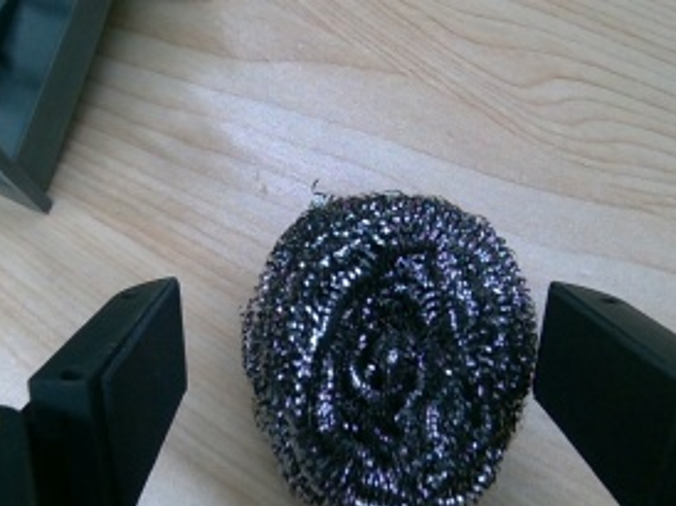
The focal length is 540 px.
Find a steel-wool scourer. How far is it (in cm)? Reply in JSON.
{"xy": [388, 359], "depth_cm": 10.2}
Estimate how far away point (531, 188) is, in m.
0.15
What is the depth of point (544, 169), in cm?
15.5
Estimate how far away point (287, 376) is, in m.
0.10
